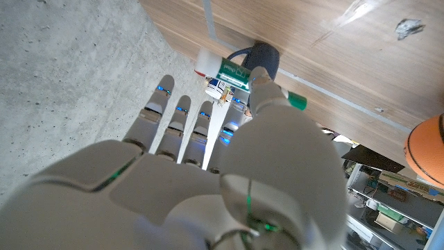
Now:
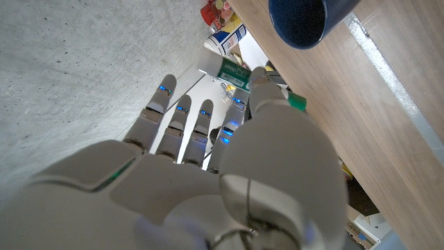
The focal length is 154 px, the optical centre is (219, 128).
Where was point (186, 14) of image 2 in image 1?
[185, 78]
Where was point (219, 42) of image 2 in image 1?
[215, 86]
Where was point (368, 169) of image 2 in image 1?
[362, 136]
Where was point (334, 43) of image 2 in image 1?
[282, 79]
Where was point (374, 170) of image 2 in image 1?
[366, 136]
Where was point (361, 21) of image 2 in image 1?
[287, 71]
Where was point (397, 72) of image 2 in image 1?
[321, 87]
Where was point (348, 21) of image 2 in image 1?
[281, 71]
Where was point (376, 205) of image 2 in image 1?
[393, 160]
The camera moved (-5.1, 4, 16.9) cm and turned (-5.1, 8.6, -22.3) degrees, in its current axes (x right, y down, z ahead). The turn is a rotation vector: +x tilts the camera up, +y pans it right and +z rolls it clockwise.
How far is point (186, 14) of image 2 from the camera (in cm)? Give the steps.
In image 1: (185, 78)
Lens distortion: small, but non-square pixels can throw off triangulation
Depth by eye ≈ 73.9 cm
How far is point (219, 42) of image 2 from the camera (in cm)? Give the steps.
In image 1: (215, 86)
Lens distortion: small, but non-square pixels can throw off triangulation
Depth by eye ≈ 72.3 cm
